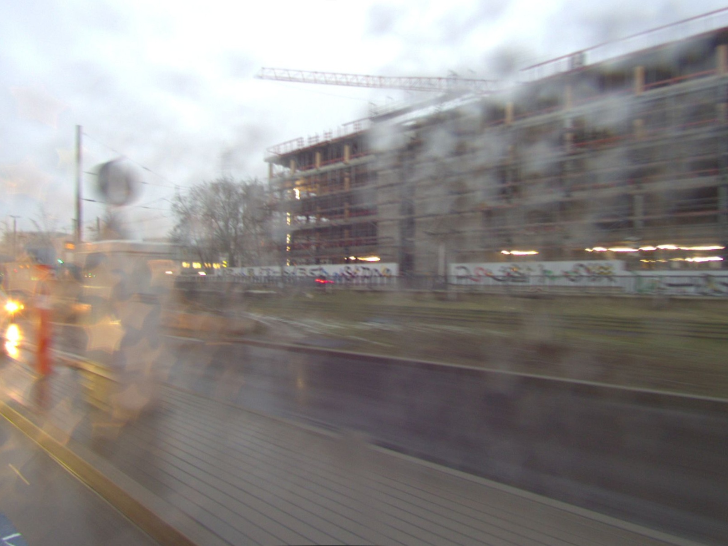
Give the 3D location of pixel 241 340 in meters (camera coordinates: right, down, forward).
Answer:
(-3.19, 1.71, 11.65)

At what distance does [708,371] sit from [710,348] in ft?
12.0

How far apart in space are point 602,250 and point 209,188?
35954 mm

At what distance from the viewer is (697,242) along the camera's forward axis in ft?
115

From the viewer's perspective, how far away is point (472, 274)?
146ft

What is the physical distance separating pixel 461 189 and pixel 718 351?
40913 mm

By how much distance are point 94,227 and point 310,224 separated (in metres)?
44.0

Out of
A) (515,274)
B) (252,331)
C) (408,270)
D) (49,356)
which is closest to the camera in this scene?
(49,356)

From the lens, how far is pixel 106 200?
2146 centimetres

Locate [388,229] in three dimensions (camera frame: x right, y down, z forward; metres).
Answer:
(2.91, -5.09, 55.21)

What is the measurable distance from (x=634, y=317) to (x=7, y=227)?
41.8 meters

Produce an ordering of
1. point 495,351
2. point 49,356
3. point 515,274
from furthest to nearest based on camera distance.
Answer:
point 515,274 → point 49,356 → point 495,351

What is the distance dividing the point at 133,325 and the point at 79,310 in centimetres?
562

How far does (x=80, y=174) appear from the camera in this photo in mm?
24869

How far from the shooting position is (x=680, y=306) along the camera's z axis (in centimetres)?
2152

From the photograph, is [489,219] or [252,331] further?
[489,219]

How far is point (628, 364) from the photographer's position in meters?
7.41

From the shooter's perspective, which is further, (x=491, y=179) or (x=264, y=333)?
(x=491, y=179)

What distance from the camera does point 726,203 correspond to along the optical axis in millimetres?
35576

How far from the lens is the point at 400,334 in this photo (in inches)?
506

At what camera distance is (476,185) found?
48011 millimetres

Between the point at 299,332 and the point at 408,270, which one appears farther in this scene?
the point at 408,270

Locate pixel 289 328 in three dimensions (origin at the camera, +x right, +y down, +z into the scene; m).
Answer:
(-2.32, 1.68, 14.02)
